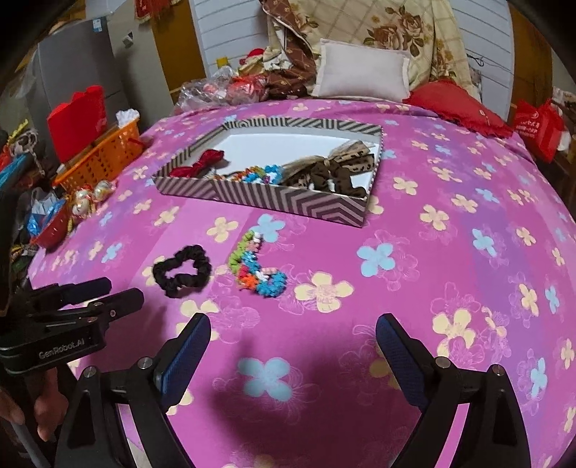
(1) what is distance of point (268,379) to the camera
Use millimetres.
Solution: about 140 mm
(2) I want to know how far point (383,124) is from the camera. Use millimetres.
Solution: about 412 mm
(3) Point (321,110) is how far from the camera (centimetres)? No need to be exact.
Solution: about 48 cm
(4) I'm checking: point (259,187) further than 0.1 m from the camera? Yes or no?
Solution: yes
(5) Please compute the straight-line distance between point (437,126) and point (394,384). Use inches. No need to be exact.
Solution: about 24 in
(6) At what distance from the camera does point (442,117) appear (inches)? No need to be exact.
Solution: about 18 in
